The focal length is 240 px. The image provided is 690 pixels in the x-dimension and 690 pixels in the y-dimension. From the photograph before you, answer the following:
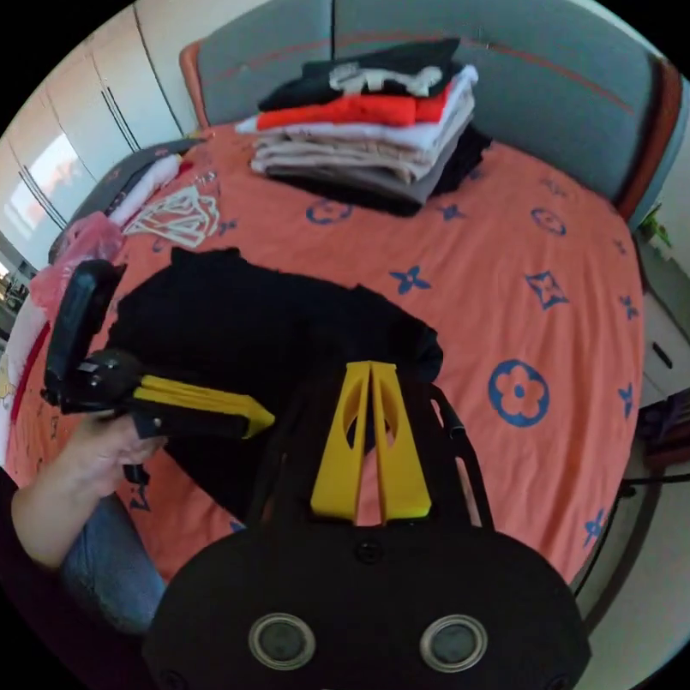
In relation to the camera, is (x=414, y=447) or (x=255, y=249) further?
(x=255, y=249)

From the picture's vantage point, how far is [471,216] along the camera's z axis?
328mm

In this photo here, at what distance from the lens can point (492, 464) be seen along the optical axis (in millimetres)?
184

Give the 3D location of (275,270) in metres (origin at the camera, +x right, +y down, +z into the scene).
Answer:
(-0.095, -0.102, 0.315)

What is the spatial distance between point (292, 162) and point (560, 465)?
1.961 ft

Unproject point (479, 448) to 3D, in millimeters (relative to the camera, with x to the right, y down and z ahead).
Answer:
(128, 98, 193)

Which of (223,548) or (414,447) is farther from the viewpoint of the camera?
(414,447)

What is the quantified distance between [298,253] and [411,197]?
0.188 meters

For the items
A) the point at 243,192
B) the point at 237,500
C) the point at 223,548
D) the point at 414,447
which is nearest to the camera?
the point at 223,548

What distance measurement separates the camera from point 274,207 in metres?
0.398

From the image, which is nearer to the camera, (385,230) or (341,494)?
(341,494)

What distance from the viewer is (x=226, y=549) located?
4.0cm

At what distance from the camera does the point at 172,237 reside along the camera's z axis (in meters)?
0.419

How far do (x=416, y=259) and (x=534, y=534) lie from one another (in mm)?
350

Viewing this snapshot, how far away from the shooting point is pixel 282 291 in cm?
29.3

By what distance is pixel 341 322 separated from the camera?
0.837ft

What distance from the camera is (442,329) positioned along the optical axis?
0.252m

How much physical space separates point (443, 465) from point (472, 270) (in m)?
0.290

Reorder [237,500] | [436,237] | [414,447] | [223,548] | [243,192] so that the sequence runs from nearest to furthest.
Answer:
[223,548] → [414,447] → [237,500] → [436,237] → [243,192]

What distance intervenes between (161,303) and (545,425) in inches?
20.36

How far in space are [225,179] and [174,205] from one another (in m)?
0.149

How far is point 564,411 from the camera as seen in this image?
0.187 meters

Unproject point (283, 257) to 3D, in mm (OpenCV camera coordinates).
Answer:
(-91, -128, 338)
